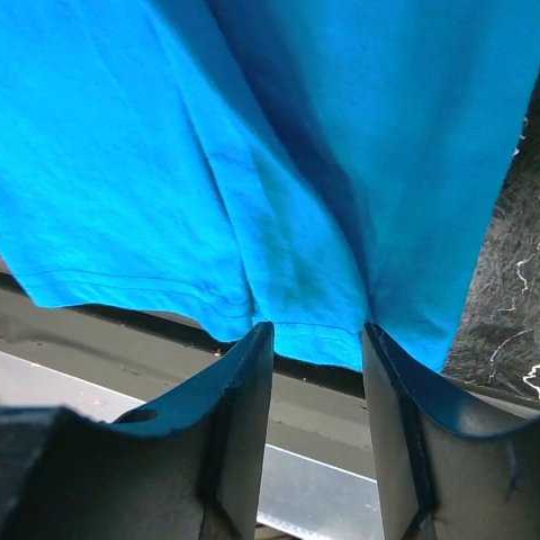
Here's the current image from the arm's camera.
depth from camera for the blue cloth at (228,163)
I need it in inches. Roughly is fine. Answer: roughly 5 inches
how far sideways is the blue cloth from the tool tip
I need it in inches. Roughly is fine. Answer: 1 inch to the left
